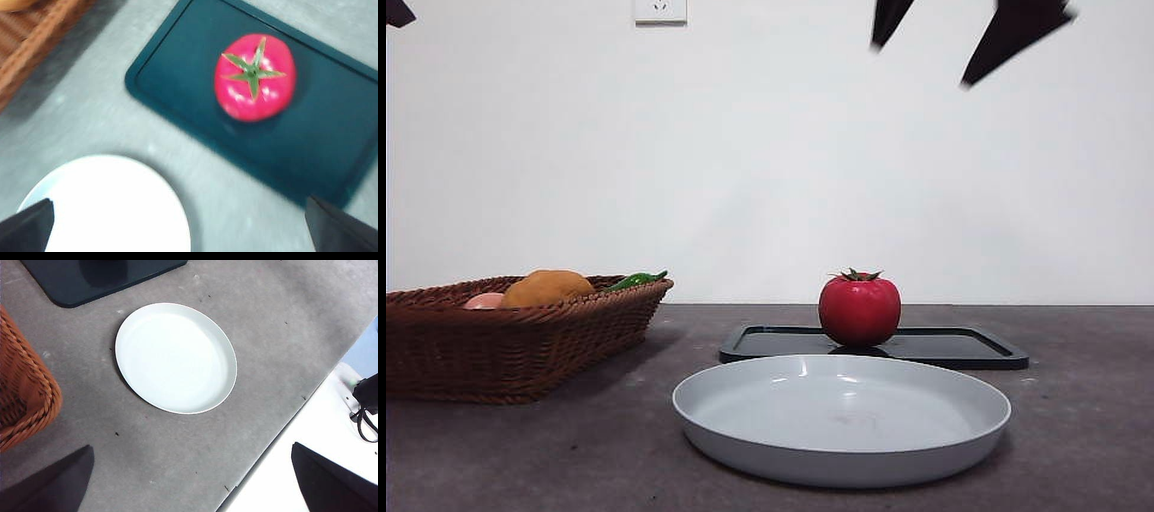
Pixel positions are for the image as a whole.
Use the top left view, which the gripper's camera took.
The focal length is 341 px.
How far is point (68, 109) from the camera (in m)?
0.388
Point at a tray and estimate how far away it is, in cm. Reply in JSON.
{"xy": [341, 142], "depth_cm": 34.0}
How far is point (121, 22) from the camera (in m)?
0.403
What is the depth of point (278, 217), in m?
0.336
